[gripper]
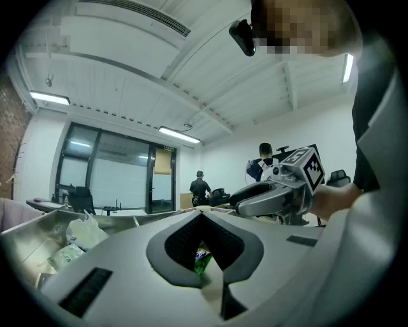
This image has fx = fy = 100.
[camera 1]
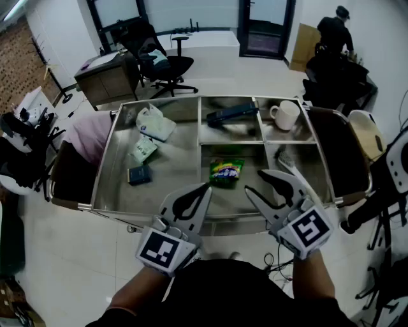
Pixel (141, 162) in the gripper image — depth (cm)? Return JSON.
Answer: {"result_cm": 258}
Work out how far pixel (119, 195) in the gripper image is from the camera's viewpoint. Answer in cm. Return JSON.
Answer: {"result_cm": 201}
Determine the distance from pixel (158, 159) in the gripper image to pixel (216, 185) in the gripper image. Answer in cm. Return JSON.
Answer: {"result_cm": 203}
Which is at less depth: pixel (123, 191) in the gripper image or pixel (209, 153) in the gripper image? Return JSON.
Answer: {"result": "pixel (123, 191) in the gripper image"}
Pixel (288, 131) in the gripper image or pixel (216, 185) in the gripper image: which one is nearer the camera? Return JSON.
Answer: {"result": "pixel (288, 131) in the gripper image"}
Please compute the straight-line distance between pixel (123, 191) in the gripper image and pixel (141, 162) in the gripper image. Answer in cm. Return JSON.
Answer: {"result_cm": 95}
